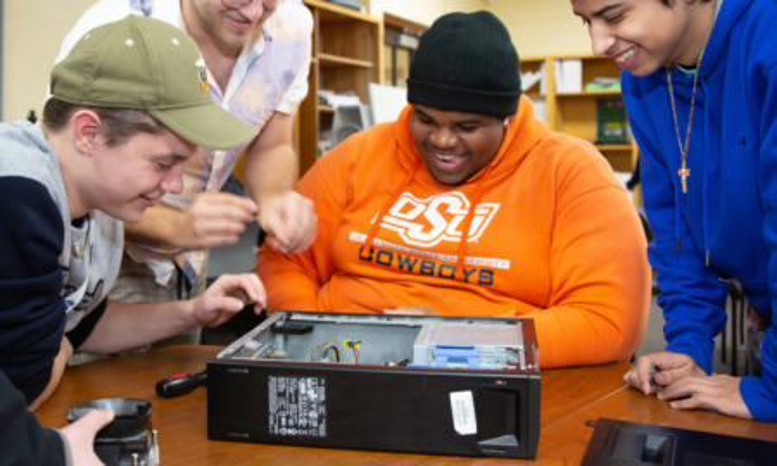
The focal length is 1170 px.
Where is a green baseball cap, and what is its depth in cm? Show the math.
Location: (149, 80)
Opposite edges: (73, 47), (256, 130)
Size in the image = sqrt((256 - 73)^2 + (130 - 47)^2) = 201 px
True size: about 25.8 cm
Depth = focal length * true size / size in the image = 1170 * 25.8 / 201 = 150.2 cm
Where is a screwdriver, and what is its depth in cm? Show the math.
Location: (180, 384)
Opposite edges: (157, 390), (206, 377)
Size in the image = sqrt((206 - 157)^2 + (390 - 377)^2) = 51 px
True size: about 6.6 cm
Depth = focal length * true size / size in the image = 1170 * 6.6 / 51 = 151.4 cm
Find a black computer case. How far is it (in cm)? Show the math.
Location: (380, 385)
Opposite edges: (208, 382), (539, 385)
Size in the image = sqrt((539 - 208)^2 + (385 - 382)^2) = 331 px
True size: about 38.0 cm
Depth = focal length * true size / size in the image = 1170 * 38.0 / 331 = 134.3 cm
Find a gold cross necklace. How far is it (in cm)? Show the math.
Location: (689, 121)
Opposite edges: (682, 192), (701, 50)
Size in the image = sqrt((701 - 682)^2 + (192 - 50)^2) = 143 px
True size: about 20.0 cm
Depth = focal length * true size / size in the image = 1170 * 20.0 / 143 = 163.6 cm
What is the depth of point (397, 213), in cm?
194.4
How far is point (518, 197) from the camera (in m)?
1.882
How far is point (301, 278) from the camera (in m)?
1.974
